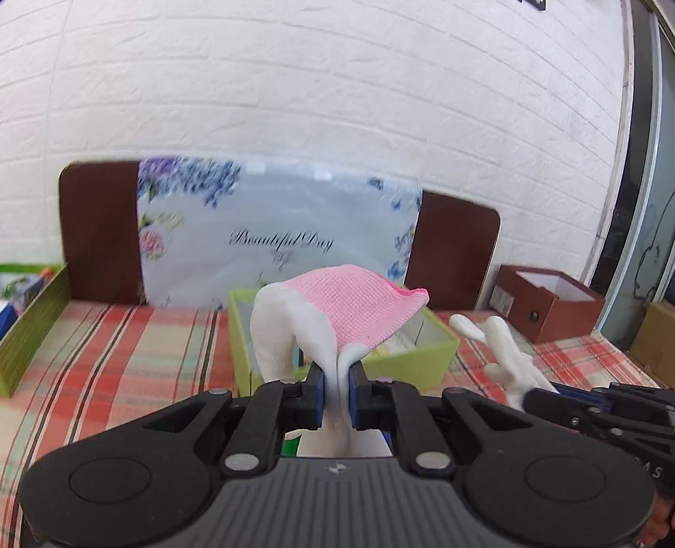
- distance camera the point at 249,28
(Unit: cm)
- ~38.6 cm
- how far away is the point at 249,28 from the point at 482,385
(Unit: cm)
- ~67.4 cm
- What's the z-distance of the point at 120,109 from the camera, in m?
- ~0.382 m
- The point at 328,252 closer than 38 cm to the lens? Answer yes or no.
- no
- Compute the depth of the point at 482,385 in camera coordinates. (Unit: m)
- ~0.458 m
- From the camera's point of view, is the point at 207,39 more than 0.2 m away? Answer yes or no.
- yes
